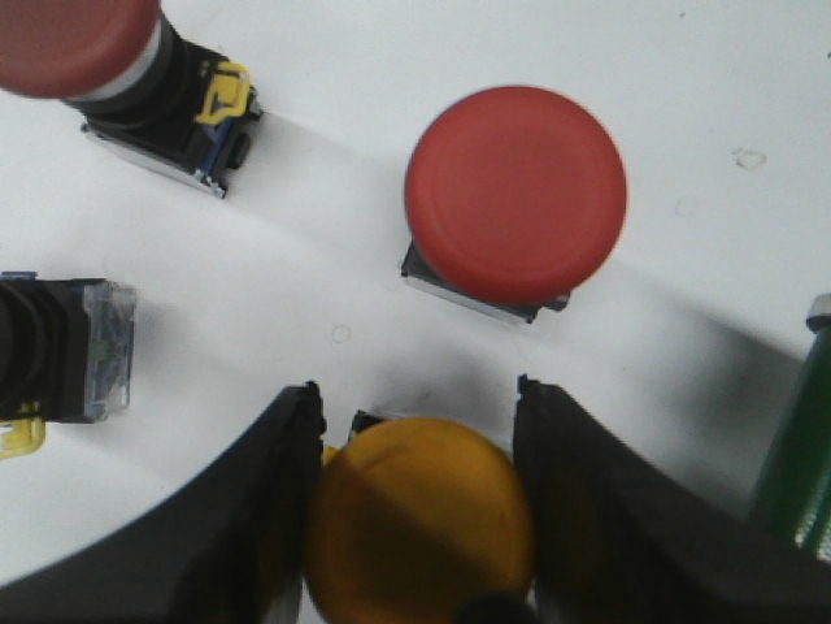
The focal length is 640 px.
Question: The red round cap seen at (514, 191) — depth in centimeters?
Answer: 11 centimetres

Question: Confirm or deny: the red round cap seen at (514, 191) is wider than 9 centimetres. Write 1 for yes and 0 for no.
Answer: 0

Question: Tell me how far into the scene the yellow button seen at (420, 519) sits, measured from the camera. In centimeters, please.
Answer: 10 centimetres

